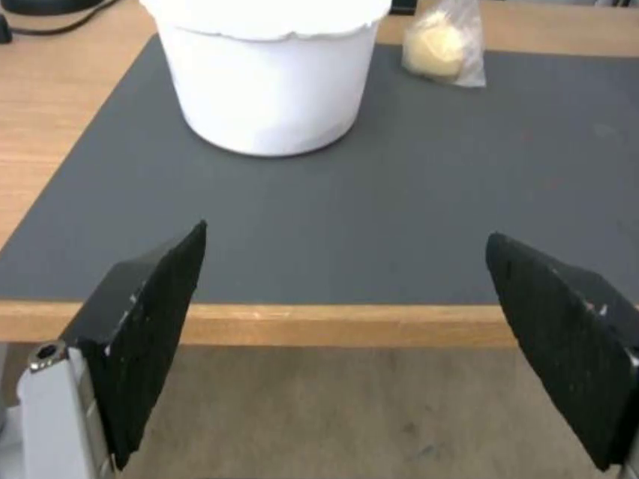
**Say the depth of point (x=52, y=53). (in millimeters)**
452mm.

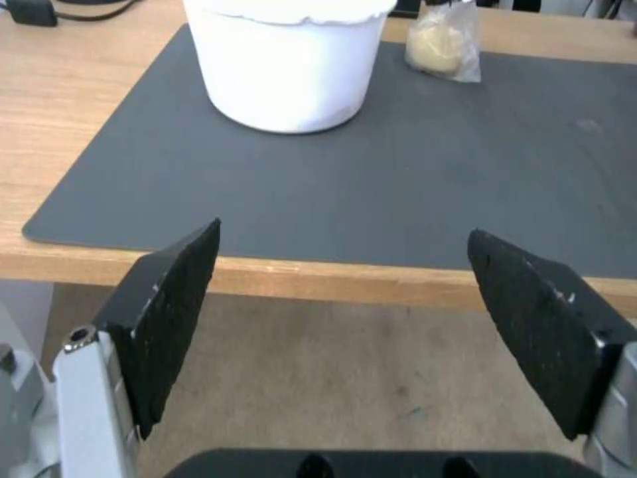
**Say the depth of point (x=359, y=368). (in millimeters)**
1001mm.

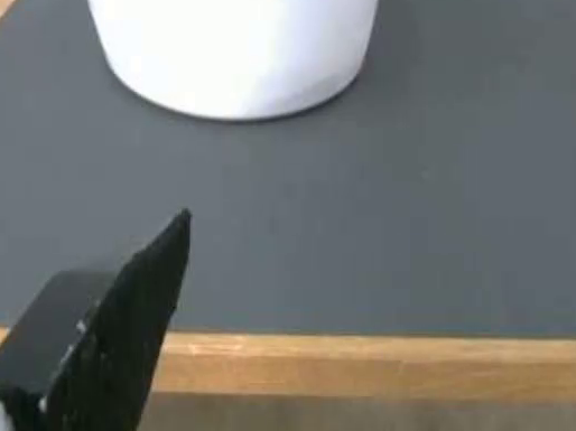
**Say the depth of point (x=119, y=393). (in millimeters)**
100mm.

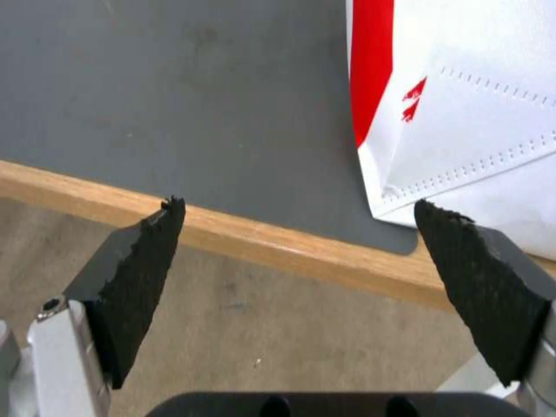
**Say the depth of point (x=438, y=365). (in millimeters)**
960mm.

